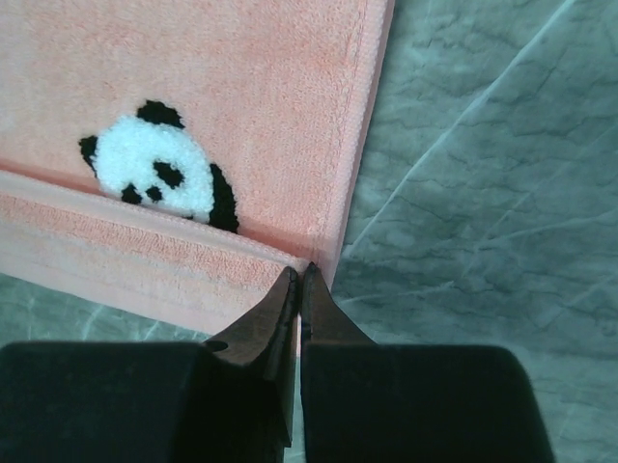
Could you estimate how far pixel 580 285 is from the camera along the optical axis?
0.432 ft

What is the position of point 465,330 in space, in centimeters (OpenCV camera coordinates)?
(5.9, 4.0, 15.0)

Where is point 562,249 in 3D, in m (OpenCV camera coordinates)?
(0.084, 0.007, 0.128)

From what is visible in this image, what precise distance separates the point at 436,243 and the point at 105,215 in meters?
0.14

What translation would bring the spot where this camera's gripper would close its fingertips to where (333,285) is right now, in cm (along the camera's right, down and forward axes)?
(1.2, 0.5, 0.9)

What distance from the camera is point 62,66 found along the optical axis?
0.467 feet

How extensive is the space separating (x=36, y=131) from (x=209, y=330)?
113mm

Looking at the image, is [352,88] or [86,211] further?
[86,211]

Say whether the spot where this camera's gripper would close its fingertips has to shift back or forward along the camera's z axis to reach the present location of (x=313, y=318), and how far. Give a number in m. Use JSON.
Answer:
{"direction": "back", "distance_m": 0.058}

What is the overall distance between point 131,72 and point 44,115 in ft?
0.16

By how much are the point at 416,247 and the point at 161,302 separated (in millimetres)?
120

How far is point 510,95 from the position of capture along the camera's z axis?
11.4cm

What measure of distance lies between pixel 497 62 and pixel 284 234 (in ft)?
0.30

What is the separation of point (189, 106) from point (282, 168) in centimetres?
4.0

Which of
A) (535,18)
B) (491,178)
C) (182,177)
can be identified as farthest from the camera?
(182,177)

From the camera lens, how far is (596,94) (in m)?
0.11

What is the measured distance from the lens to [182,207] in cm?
15.3

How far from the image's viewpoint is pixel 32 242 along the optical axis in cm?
18.3

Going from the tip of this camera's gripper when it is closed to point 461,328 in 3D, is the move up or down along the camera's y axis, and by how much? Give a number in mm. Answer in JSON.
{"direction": "down", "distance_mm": 21}

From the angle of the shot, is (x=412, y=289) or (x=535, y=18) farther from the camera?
(x=412, y=289)

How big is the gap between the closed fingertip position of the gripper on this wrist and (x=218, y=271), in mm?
39

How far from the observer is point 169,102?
137 mm

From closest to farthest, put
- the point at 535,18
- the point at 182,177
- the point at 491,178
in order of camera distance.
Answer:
the point at 535,18
the point at 491,178
the point at 182,177

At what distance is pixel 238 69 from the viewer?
12.7 cm

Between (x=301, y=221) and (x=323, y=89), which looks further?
(x=301, y=221)

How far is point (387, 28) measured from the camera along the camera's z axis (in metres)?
0.11

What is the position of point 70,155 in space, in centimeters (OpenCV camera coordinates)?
(-10.3, -3.1, 15.8)
